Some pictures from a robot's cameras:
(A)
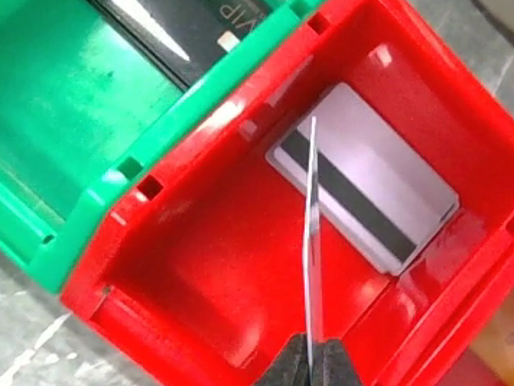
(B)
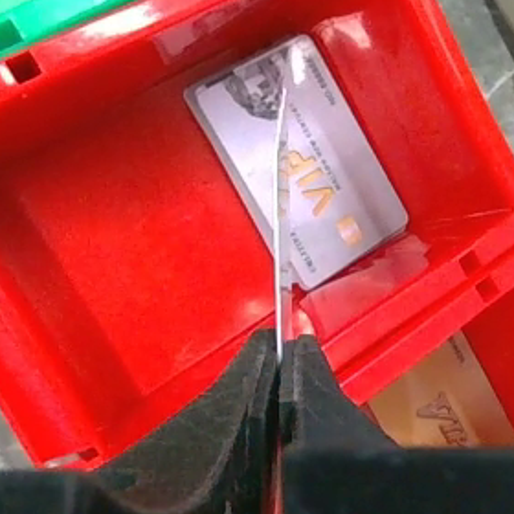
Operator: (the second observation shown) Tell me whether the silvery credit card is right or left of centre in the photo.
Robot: right
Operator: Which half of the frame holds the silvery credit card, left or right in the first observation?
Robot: right
